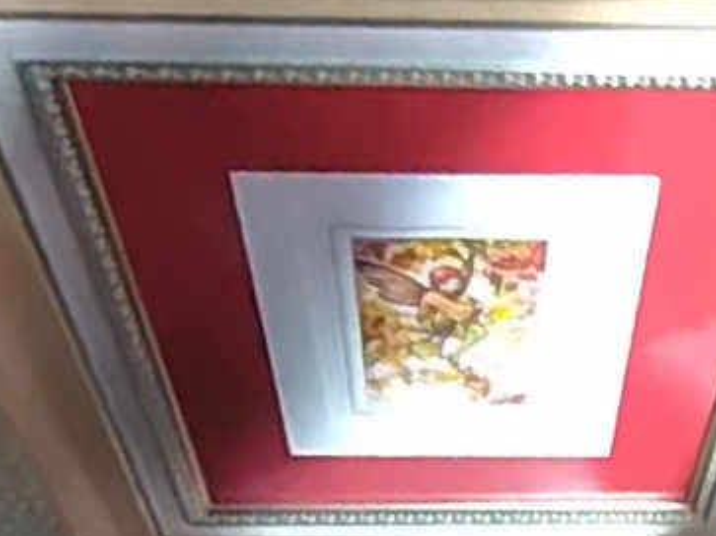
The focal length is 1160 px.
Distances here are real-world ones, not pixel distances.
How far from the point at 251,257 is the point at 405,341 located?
80 millimetres

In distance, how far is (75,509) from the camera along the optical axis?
22.74 inches

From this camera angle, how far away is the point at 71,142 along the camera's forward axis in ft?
1.296

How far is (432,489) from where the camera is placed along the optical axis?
0.570m

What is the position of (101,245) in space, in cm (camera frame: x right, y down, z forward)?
(-8.8, -0.8, 42.9)

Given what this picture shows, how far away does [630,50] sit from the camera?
0.346 m

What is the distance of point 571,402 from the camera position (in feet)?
1.666

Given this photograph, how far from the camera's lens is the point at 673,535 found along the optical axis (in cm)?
58.0

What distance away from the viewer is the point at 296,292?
0.459 metres

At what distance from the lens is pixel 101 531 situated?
60.0cm

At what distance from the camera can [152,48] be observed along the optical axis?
362 mm

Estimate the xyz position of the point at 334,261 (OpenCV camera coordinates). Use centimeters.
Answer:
(-0.7, -0.2, 44.3)

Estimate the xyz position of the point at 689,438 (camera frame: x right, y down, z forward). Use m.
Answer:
(0.151, 0.078, 0.511)
